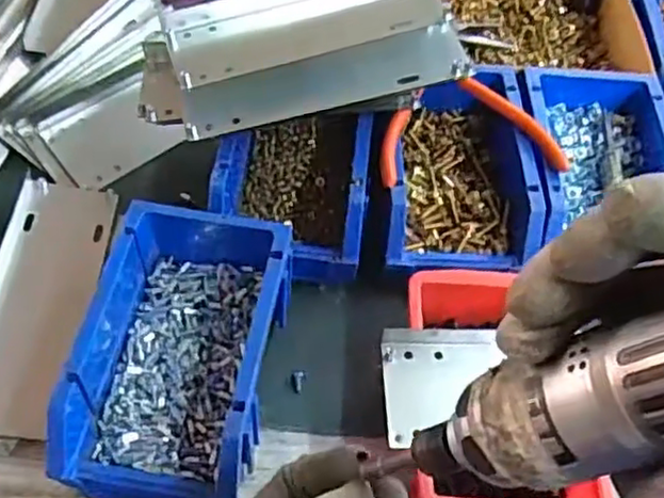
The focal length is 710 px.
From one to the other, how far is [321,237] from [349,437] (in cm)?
14.2

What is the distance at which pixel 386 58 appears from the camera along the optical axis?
46.5 cm

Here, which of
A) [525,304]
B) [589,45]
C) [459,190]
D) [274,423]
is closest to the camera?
[525,304]

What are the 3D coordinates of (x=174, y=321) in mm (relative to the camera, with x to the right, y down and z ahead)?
(-98, 45, 441)

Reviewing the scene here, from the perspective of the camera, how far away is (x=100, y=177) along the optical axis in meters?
0.531

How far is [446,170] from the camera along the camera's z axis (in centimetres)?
52.5

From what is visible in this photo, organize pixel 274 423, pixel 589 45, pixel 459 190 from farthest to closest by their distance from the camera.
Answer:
pixel 589 45 > pixel 459 190 > pixel 274 423

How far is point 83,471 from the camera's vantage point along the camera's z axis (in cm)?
36.7

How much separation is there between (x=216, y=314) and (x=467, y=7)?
389mm

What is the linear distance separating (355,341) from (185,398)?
0.384ft

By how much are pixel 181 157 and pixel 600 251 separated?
404 mm

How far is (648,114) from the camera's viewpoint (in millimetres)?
518

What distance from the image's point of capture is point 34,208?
19.11 inches

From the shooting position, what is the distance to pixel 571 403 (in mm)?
207

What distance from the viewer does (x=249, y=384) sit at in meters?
0.366

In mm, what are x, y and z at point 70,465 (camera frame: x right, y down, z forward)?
(-133, 110, 363)

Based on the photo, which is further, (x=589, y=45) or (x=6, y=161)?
(x=589, y=45)

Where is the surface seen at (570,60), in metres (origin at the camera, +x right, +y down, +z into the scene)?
(0.213, -0.168, 0.632)

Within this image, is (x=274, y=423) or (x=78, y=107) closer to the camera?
(x=274, y=423)

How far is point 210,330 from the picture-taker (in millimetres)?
443

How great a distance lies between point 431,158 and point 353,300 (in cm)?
12.8

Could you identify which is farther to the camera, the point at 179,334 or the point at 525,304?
the point at 179,334

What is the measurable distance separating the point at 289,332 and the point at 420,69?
0.192 m
